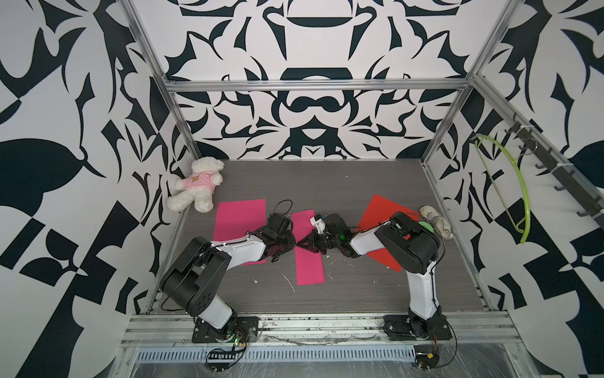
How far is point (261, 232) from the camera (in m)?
0.739
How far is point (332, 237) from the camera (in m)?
0.843
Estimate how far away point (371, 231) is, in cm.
65.4
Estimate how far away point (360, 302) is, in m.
0.813
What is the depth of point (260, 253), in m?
0.645
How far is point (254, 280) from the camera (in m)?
0.855
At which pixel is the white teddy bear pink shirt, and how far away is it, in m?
(198, 189), 1.015 m
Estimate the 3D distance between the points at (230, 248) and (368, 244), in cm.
37.5
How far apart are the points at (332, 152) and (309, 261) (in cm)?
58.5
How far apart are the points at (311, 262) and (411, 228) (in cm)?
43.3
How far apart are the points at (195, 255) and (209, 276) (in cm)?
5.3
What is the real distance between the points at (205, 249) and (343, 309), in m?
0.530
